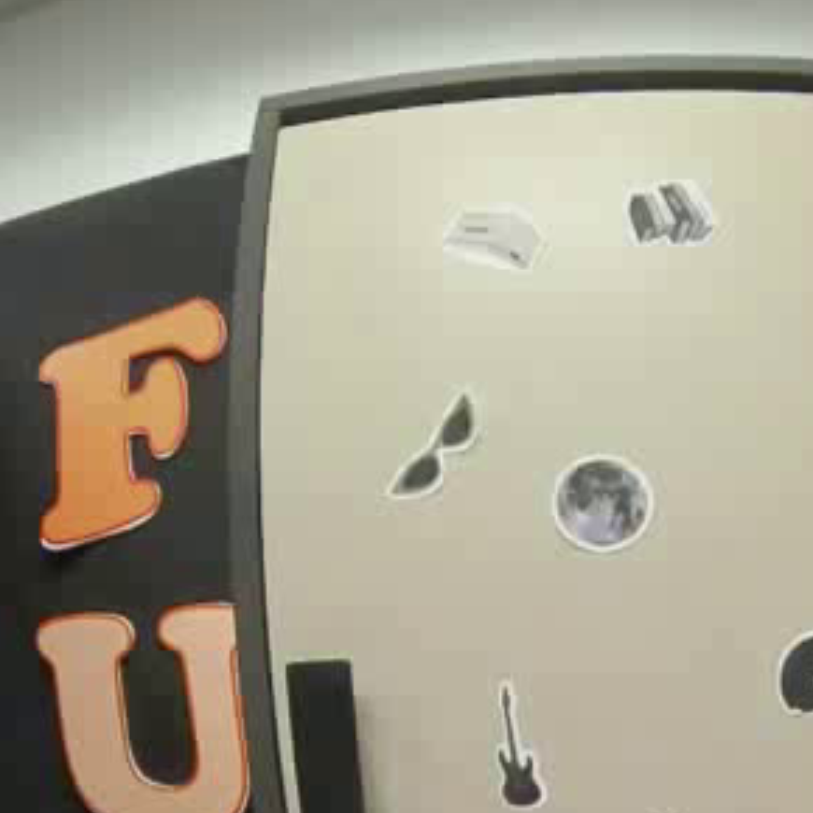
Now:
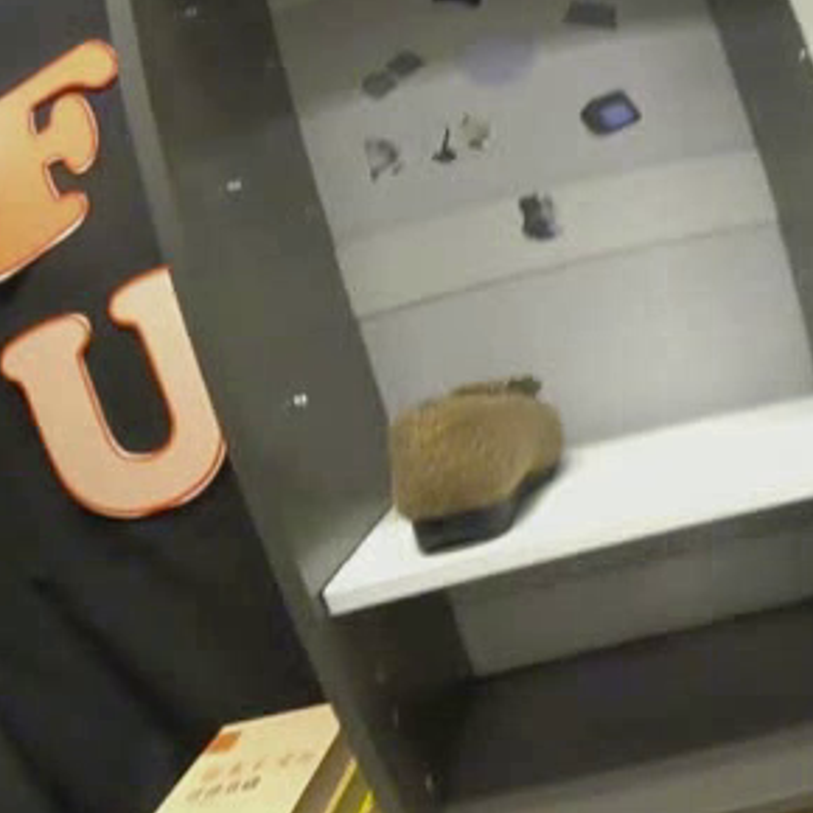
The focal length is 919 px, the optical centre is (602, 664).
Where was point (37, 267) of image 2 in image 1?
[97, 549]
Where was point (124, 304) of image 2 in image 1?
[174, 626]
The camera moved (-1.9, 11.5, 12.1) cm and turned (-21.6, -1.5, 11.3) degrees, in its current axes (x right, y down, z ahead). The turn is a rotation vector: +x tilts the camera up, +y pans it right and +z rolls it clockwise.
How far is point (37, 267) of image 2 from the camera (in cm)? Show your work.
Match in image 1: (97, 549)
Lens distortion: too large to triangulate
Estimated depth ≈ 76.9 cm
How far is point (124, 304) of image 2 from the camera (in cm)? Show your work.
Match in image 1: (174, 626)
Lens distortion: too large to triangulate
Estimated depth ≈ 79.0 cm
